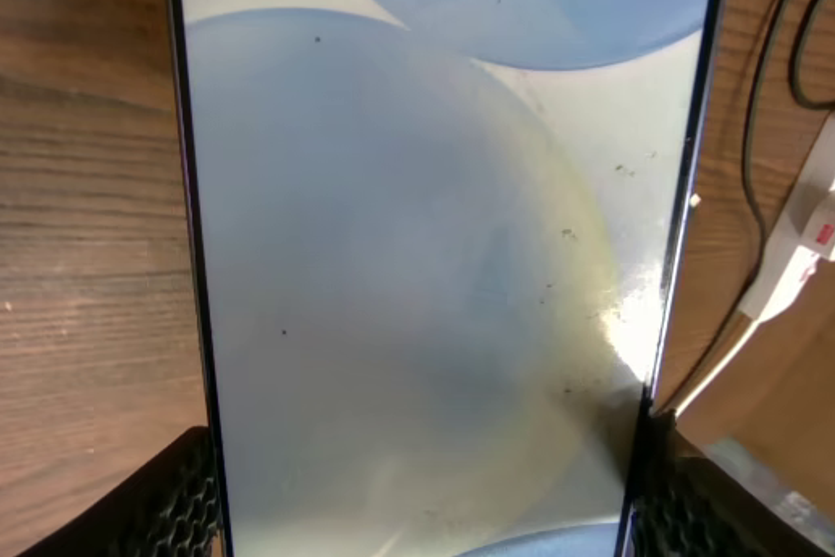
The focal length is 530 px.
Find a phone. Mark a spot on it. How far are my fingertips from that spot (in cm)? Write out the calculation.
Where the fingertips would meet: pixel (400, 456), depth ~ 9.5 cm
Phone: pixel (441, 126), depth ~ 7.2 cm
Forward = object depth - fingertip depth = 7.2 - 9.5 = -2.3 cm
Right of the fingertips ~ 0.6 cm
Down from the fingertips ~ -5.4 cm
Total distance = sqrt(forward**2 + right**2 + down**2) = sqrt((-2.3)**2 + 0.6**2 + (-5.4)**2) = 5.9 cm
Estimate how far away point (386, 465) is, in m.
0.090
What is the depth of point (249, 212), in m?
0.073
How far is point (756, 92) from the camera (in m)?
0.310
